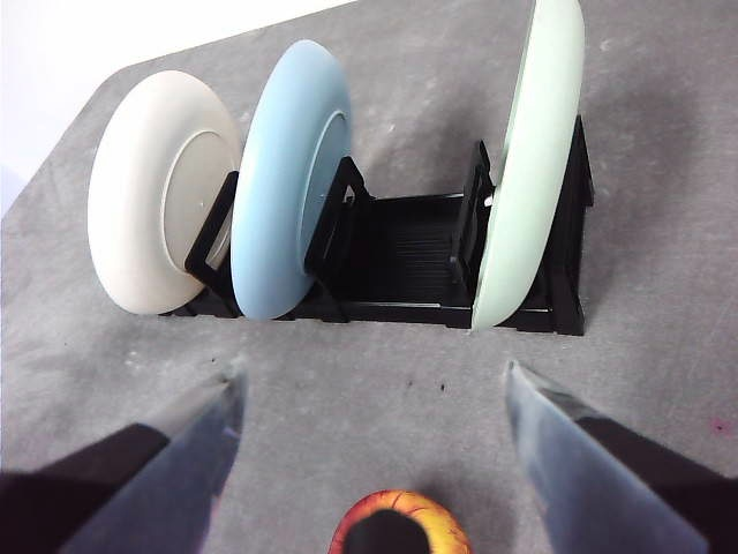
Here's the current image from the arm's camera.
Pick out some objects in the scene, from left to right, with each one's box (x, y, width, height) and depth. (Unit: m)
- white plate: [88, 72, 153, 242]; 0.373 m
- light blue plate: [231, 40, 120, 280]; 0.297 m
- red yellow apple: [329, 491, 143, 63]; 0.255 m
- white plate: [472, 0, 113, 329]; 0.213 m

